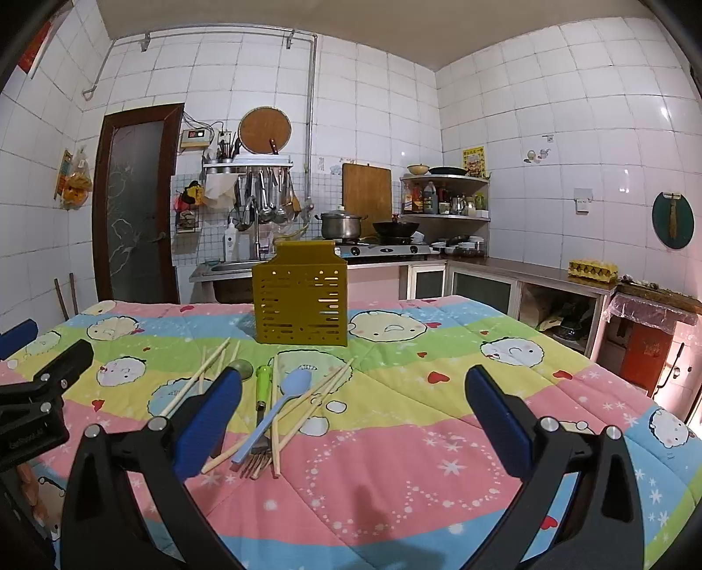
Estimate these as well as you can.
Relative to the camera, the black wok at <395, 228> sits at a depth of 66 in.
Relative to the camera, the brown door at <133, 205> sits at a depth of 50 in.
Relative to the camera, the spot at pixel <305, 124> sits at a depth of 66 in.
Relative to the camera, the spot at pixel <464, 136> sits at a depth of 79 in.
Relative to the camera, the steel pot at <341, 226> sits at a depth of 61 in.
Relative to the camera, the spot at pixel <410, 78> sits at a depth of 78 in.
